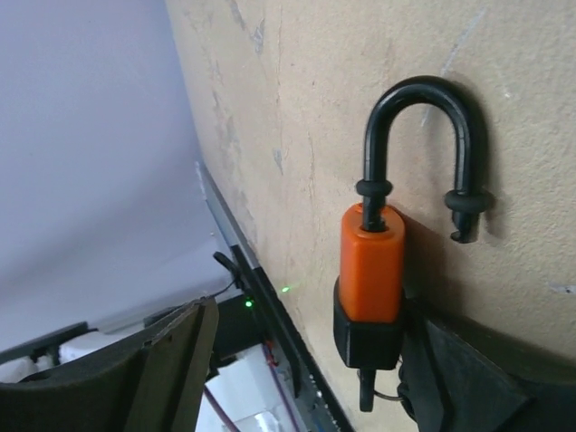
**How far away does point (302,168) sit from the point where this was shot (metres)? No need to be exact.**
The depth at point (302,168) is 0.22 meters.

**Compare the depth of point (283,176) and point (25,100); which is closer to the camera?**
Of point (283,176) and point (25,100), nearest the camera position is point (283,176).

**Point (442,363) — depth (metres)? No need to be exact.**
In camera coordinates, point (442,363) has a depth of 0.09 meters.

